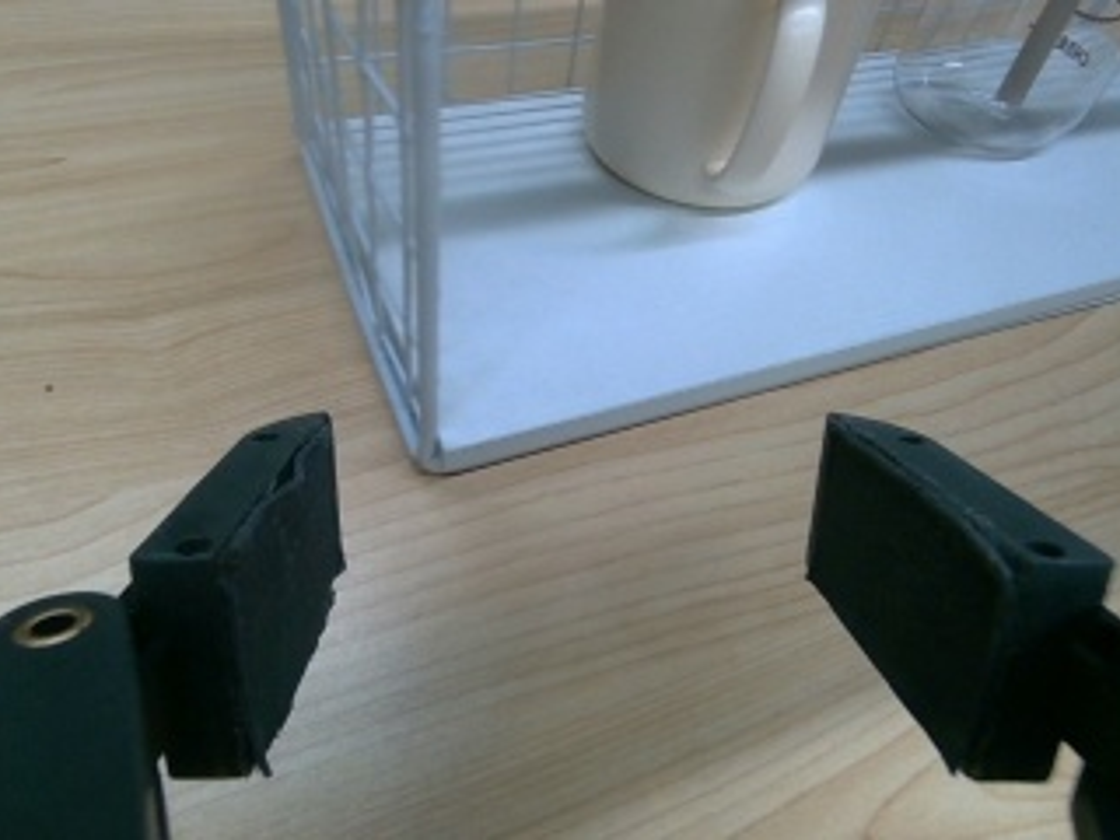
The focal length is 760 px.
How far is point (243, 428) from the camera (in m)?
0.205
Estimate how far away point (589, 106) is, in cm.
25.7
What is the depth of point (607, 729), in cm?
16.4
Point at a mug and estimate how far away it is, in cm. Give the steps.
Location: (712, 96)
Edge pixels: (586, 105), (838, 105)
Apparent size = 838 - 586 = 252 px
True size: about 7.9 cm
Depth = focal length * true size / apparent size = 760 * 7.9 / 252 = 23.8 cm
